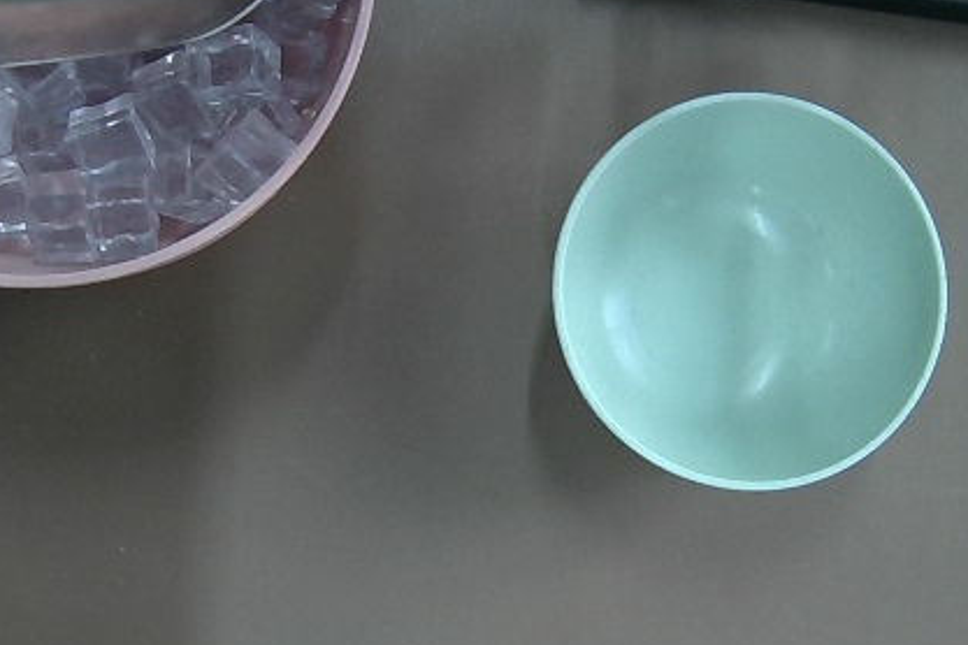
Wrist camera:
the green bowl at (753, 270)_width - 13.3 cm
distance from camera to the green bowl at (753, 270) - 40.8 cm
